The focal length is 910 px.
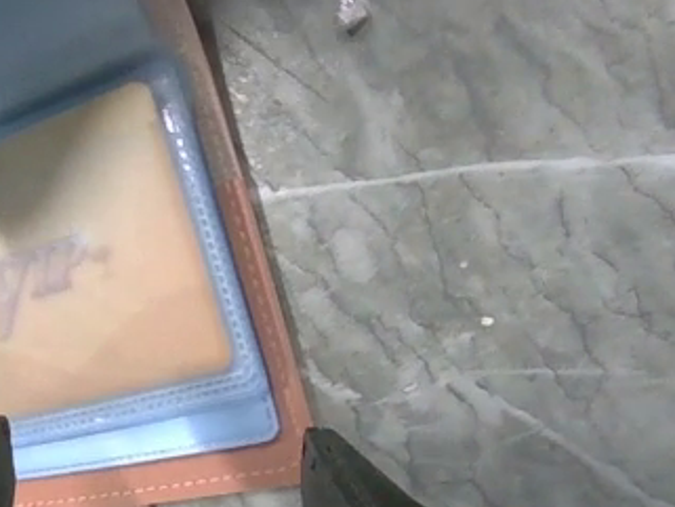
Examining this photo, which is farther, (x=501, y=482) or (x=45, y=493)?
(x=45, y=493)

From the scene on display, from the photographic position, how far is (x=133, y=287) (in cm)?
16.9

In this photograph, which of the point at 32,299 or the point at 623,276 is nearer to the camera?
the point at 623,276

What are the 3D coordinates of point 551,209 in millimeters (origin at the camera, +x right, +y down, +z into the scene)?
(33, -7, 154)

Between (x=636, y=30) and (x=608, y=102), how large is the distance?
0.42 inches

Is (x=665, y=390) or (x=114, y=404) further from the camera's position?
(x=114, y=404)

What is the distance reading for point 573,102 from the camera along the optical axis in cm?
15.1

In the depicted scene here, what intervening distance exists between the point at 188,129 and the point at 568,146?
0.064 metres

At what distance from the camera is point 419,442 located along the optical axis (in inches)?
6.56

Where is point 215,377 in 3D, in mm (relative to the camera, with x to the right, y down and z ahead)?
(-23, 23, 168)

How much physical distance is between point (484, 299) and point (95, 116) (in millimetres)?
77

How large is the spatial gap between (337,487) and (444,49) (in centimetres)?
7.7

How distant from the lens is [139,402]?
174 mm

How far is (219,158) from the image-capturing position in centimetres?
16.8

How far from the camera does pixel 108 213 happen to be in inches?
6.62

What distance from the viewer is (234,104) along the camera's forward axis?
0.552 feet

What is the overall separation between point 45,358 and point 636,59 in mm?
118

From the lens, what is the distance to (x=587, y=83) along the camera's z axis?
15.0cm

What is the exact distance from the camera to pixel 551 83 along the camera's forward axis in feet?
0.496

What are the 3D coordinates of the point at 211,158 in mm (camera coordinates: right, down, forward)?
(-24, -17, 168)
